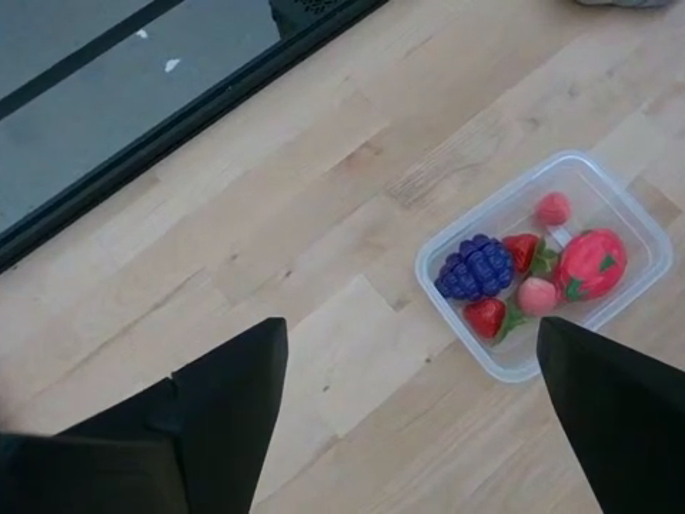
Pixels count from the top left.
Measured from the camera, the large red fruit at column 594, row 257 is 34 centimetres away.
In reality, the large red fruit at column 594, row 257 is 5 centimetres wide.
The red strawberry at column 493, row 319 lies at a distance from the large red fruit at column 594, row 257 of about 9 centimetres.
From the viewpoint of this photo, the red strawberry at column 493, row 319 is 36 centimetres away.
